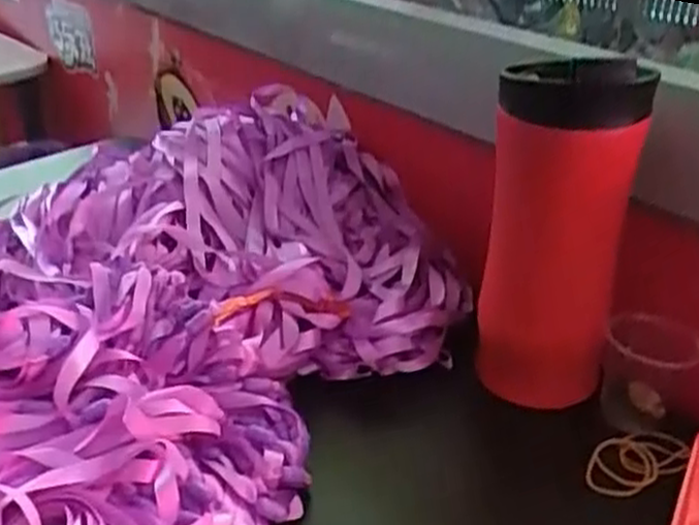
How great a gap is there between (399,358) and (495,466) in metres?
0.082

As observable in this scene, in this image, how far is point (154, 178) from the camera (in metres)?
0.571

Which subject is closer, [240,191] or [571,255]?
[571,255]

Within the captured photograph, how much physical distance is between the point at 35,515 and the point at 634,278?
347mm

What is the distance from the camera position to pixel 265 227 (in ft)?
1.812

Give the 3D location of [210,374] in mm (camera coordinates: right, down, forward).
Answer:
(-76, 61, 439)

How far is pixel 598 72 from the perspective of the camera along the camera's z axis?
385mm

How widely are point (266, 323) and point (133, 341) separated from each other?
3.02 inches

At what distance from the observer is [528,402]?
478 millimetres

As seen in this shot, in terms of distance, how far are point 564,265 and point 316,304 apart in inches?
5.90

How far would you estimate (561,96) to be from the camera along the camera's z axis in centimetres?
39.9

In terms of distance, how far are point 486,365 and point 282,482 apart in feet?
0.473

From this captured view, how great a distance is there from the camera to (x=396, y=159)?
0.690 metres

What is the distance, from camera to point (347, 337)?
49.4 cm

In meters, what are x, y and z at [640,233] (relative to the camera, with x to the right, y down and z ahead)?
(0.164, -0.017, 0.462)

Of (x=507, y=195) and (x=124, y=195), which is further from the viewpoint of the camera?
(x=124, y=195)

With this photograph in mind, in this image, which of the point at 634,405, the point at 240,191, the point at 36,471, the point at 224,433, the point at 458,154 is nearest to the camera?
the point at 36,471

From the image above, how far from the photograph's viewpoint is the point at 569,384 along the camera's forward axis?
0.473m

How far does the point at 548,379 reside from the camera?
18.56 inches

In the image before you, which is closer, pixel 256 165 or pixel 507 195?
pixel 507 195

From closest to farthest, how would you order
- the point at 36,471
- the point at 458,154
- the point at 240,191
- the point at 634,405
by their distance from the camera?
the point at 36,471 → the point at 634,405 → the point at 240,191 → the point at 458,154

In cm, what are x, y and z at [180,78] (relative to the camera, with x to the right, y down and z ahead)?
(-20.0, -21.8, 95.5)

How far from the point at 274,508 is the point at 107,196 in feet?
0.974
